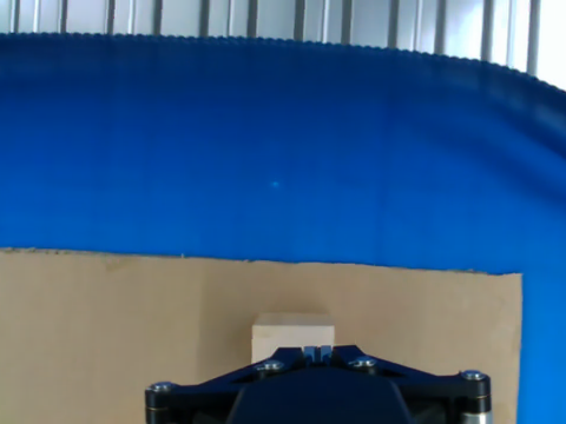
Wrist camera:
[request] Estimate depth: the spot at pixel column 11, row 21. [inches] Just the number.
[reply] 18.4
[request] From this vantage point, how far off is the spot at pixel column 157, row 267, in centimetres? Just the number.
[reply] 45.4
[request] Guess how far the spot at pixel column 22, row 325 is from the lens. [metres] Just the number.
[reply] 0.455
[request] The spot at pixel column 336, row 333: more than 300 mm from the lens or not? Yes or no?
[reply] yes
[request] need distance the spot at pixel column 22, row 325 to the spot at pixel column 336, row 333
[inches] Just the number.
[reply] 10.2
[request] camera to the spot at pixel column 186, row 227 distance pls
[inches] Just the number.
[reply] 18.0
